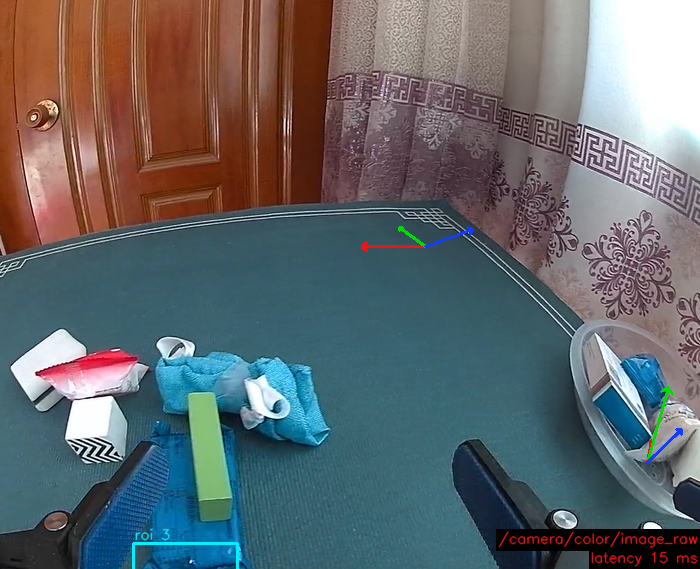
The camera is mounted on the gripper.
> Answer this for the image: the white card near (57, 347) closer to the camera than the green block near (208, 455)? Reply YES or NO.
NO.
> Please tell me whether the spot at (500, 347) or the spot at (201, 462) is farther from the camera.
The spot at (500, 347).
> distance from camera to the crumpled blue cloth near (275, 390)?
6.4 in.
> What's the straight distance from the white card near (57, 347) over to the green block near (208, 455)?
6.8 in.
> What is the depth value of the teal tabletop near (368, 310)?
12.9 in.
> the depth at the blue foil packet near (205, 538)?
5.0 in.
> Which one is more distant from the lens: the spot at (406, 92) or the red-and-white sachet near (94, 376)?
The spot at (406, 92).
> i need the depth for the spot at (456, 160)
22.0 in.
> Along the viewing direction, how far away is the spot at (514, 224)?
20.6 in.
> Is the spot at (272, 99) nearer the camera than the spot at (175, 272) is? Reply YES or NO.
NO.
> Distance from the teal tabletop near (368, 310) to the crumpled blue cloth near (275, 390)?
6.9 in.
